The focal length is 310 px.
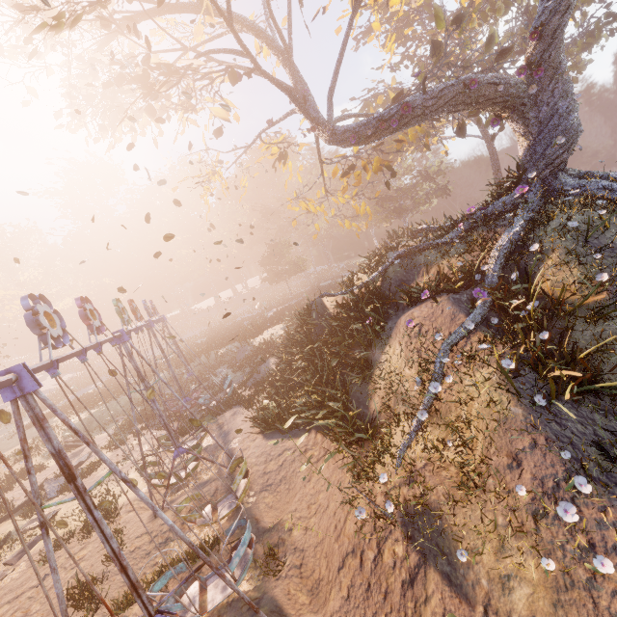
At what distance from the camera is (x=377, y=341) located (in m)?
11.0

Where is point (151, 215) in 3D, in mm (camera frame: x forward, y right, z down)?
(67062, -34055, -20224)

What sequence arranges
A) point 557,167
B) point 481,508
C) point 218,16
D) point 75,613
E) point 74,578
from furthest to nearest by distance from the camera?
point 218,16 > point 557,167 > point 74,578 > point 75,613 > point 481,508

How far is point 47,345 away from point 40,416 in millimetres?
1539

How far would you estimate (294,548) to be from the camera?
7719mm

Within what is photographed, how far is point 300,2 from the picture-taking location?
14414mm

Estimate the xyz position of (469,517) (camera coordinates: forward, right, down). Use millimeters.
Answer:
(5590, 2908, 3782)

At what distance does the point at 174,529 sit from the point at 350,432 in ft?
19.4

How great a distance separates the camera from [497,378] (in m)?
6.73

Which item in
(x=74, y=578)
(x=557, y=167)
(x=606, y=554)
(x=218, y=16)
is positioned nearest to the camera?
(x=606, y=554)

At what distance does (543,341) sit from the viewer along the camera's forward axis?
23.9ft

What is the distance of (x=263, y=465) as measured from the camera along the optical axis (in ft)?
36.3

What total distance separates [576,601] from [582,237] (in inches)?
322

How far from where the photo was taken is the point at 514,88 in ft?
35.8

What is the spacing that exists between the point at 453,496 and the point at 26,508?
60.4 feet

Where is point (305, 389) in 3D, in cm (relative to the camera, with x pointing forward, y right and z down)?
(1303, -14, 344)

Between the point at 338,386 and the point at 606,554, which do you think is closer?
the point at 606,554

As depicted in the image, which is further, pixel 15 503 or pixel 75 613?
pixel 15 503

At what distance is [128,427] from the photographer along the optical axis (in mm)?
20922

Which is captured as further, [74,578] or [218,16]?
[218,16]

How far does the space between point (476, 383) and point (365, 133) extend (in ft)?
35.4

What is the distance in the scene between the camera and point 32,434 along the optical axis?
2750 centimetres

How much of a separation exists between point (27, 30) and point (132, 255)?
182ft
